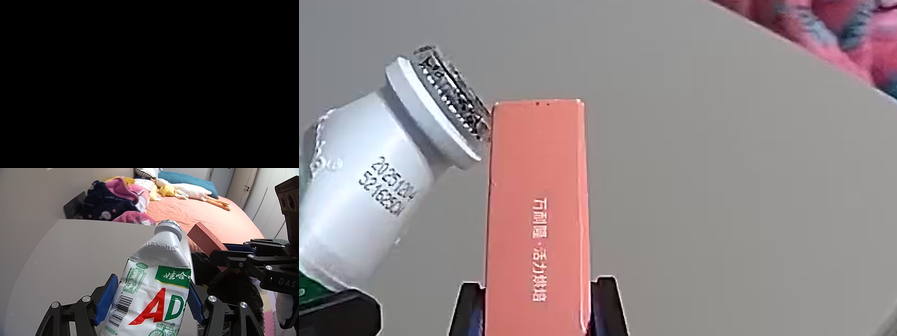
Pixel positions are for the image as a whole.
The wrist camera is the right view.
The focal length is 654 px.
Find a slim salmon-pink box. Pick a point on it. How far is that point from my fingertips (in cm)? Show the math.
Where the fingertips would meet: pixel (545, 321), depth: about 12.9 cm
Slim salmon-pink box: pixel (538, 266), depth: about 11.4 cm
Ahead = object depth - fingertip depth = 11.4 - 12.9 = -1.5 cm
Right of the fingertips: about -0.1 cm
Down from the fingertips: about -1.4 cm
Distance = sqrt(ahead^2 + right^2 + down^2) = sqrt((-1.5)^2 + (-0.1)^2 + (-1.4)^2) = 2.1 cm
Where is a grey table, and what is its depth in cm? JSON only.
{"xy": [749, 232], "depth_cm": 26.5}
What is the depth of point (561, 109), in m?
0.13
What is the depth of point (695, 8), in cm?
37.0
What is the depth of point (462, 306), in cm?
10.9
